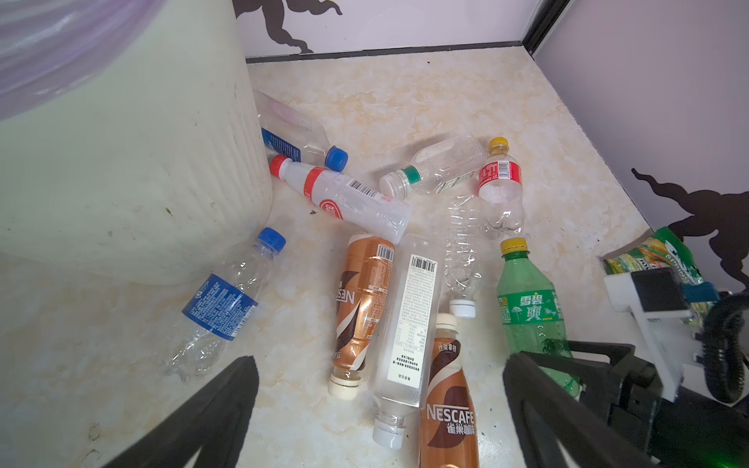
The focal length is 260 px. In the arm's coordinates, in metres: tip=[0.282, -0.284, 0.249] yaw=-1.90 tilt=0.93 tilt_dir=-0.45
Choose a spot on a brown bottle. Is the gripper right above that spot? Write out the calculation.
Brown bottle: pixel (448, 420)
Where the gripper would land: (344, 365)
Gap right in the picture ≈ 0.100 m
Gap up in the picture ≈ -0.045 m
Picture right, in the arm's axes = (cos(yaw), sin(yaw)) = (cos(-1.90), sin(-1.90)) = (-0.323, -0.946)
Picture up, in the arm's axes = (-sin(yaw), cos(yaw)) = (0.946, -0.323)
Move = gap right × picture right + gap up × picture up = 0.100 × (-0.323, -0.946) + (-0.045) × (0.946, -0.323) = (-0.075, -0.080) m
Target = tip + move = (0.282, -0.284) + (-0.075, -0.080) = (0.207, -0.364) m
Length of the move = √((-0.075)² + (-0.080)²) = 0.110 m
Lined up (within 0.02 m)? 0.110 ≥ 0.02, so no
